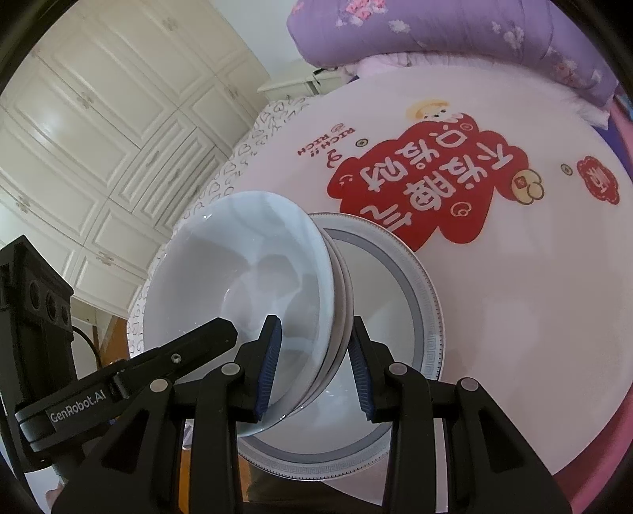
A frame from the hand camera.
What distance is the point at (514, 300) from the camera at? ~134 mm
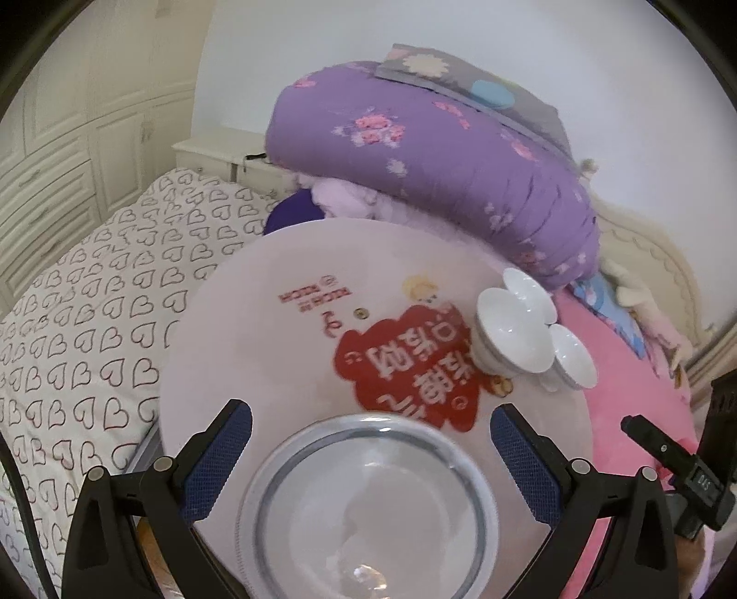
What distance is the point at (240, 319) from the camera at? ~297 mm
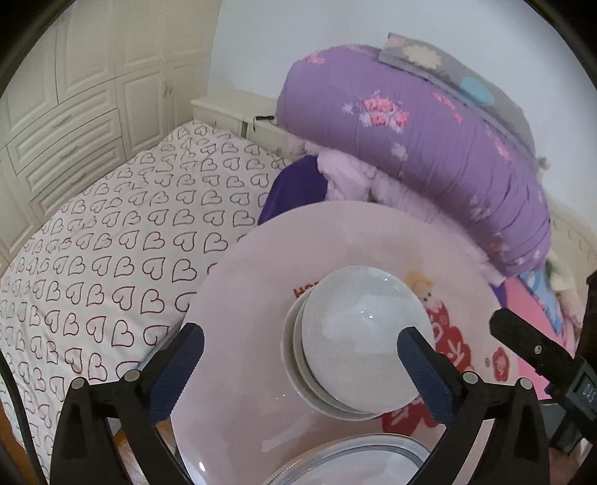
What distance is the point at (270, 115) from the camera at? ~1117 mm
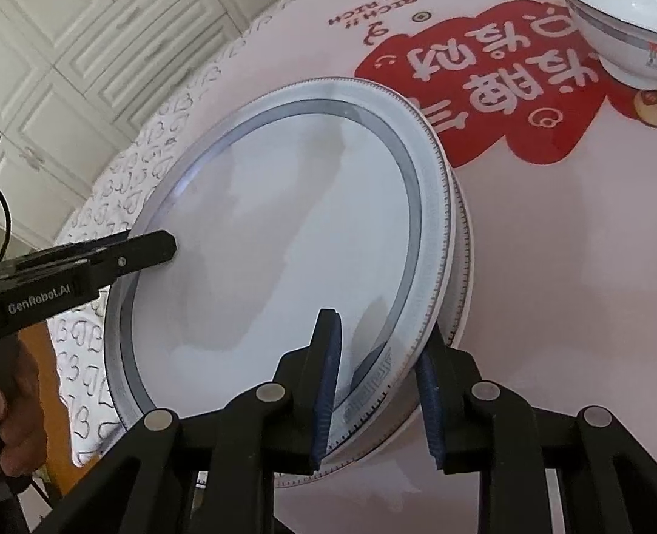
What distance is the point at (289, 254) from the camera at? ~174 mm
